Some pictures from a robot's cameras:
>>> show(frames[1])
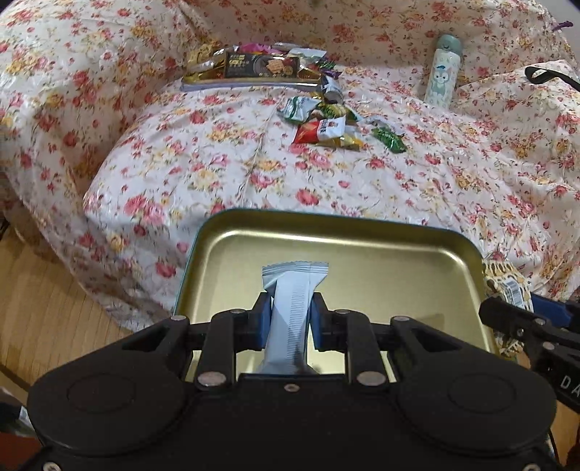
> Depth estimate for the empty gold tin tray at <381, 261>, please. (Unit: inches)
11.1 in
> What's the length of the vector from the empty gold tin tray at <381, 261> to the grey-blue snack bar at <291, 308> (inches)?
6.6 in
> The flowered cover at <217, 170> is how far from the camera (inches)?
12.5 in
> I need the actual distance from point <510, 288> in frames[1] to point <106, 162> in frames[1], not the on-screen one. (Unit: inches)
18.2 in
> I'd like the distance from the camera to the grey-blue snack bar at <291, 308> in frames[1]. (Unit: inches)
5.7 in
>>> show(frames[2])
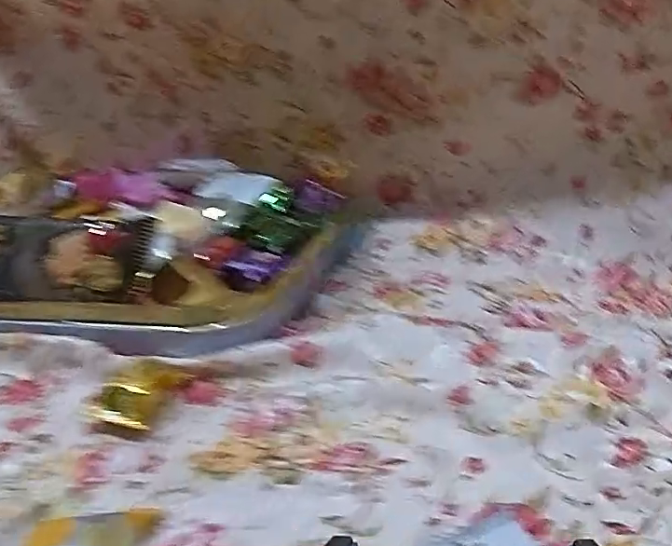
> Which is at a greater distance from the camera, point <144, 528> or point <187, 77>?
point <187, 77>
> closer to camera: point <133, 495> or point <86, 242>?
point <133, 495>
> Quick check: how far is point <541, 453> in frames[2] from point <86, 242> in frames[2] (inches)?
10.7 in
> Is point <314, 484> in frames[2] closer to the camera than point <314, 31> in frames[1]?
yes
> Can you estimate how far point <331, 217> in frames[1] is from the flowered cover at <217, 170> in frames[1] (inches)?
6.0 in
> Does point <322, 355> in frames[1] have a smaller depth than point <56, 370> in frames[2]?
yes
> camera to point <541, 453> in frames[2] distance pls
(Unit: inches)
10.3 in
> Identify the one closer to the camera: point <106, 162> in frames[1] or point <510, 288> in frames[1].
point <510, 288> in frames[1]
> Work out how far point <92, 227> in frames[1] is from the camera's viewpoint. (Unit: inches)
11.1 in
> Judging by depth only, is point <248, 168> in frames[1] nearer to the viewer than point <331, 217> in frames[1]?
no
